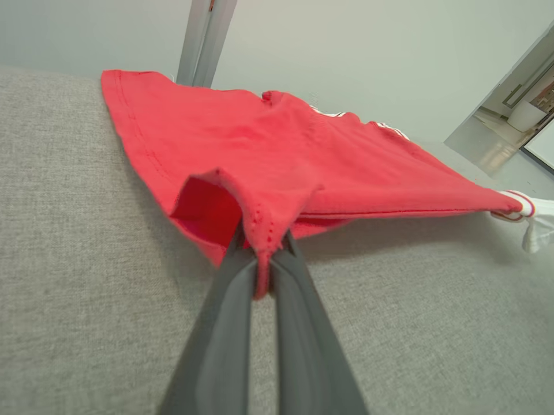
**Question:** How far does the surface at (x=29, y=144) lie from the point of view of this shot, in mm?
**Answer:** About 149 mm.

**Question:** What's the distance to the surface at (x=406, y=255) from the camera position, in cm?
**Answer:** About 23.0 cm.

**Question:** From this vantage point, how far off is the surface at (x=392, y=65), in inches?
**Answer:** About 29.2 in.

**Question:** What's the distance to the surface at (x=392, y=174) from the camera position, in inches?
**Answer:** About 10.0 in.

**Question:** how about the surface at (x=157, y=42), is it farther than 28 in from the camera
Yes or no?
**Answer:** No.

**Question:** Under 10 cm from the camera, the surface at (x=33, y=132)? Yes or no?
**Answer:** No.

